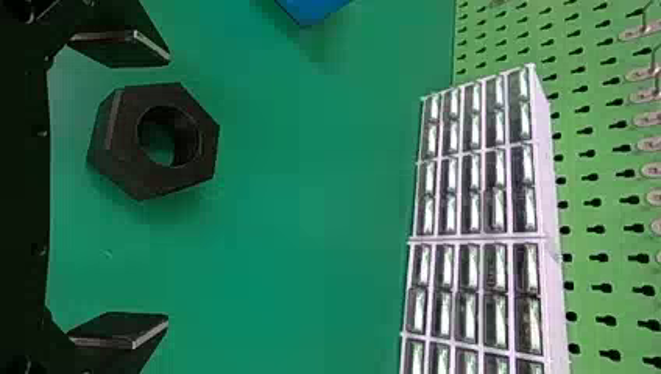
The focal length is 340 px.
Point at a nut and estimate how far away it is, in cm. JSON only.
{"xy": [117, 156], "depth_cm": 23.7}
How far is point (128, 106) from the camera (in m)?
0.243
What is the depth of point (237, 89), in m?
0.387
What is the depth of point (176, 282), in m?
0.307
